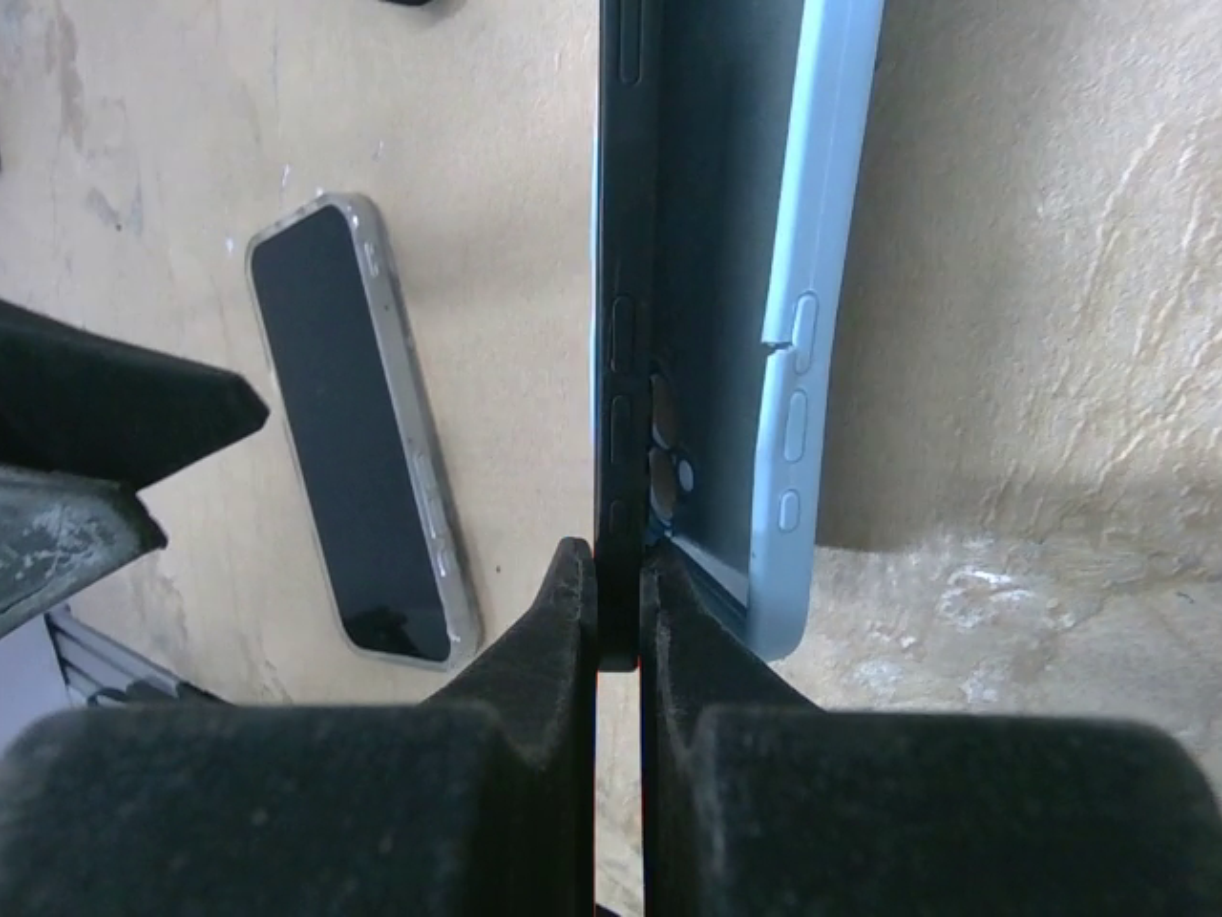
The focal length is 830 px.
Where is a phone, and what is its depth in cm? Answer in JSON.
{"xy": [325, 285], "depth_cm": 25.5}
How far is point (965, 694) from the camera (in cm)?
16.2
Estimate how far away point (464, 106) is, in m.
0.21
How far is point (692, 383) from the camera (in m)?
0.14
